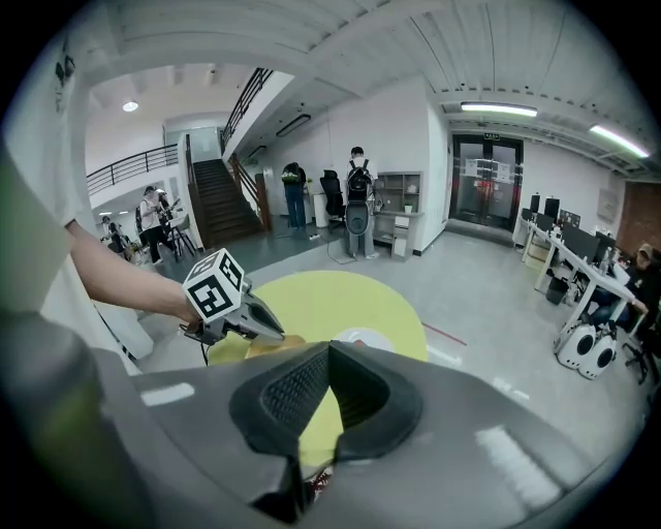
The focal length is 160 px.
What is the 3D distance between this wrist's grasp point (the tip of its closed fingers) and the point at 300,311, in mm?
383

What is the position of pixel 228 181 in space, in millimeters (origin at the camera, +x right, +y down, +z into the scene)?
(-3060, -2580, 3911)

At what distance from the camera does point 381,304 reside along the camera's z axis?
1.548ft

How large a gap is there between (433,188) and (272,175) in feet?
15.227

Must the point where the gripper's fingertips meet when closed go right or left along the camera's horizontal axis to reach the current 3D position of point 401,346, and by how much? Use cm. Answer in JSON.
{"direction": "right", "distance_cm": 17.7}

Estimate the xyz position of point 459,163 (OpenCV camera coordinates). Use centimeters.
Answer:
(327.7, -260.7, 286.1)

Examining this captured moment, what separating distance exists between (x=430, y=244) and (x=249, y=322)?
3.290m

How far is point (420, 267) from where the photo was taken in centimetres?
201.4

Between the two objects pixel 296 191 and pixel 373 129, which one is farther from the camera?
pixel 296 191

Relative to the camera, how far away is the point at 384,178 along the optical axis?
2.183 metres

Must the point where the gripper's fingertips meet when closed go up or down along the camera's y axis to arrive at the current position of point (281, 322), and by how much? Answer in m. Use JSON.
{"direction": "down", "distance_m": 0.111}

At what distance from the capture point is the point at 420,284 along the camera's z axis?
1682mm

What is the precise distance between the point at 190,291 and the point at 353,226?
2.030m

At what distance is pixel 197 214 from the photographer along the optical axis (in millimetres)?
2256

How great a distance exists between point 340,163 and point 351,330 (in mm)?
3184

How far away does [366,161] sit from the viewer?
1.749 meters

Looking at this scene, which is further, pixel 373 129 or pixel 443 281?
pixel 373 129

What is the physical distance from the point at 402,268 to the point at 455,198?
3.214 m

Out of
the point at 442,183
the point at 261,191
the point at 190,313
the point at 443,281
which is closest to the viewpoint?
the point at 190,313

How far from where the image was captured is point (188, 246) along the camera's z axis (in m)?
2.342

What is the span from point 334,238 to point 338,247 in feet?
0.611

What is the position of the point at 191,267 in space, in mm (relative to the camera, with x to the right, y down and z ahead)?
(-2062, 9, 1887)

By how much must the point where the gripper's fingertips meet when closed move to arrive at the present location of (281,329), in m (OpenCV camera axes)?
(-0.093, 0.077, 0.196)

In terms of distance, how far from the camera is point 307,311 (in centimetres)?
46.8

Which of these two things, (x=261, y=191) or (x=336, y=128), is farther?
(x=261, y=191)

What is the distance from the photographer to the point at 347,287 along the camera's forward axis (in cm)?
56.7

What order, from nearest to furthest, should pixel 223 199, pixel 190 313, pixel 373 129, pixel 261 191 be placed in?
pixel 190 313
pixel 373 129
pixel 261 191
pixel 223 199
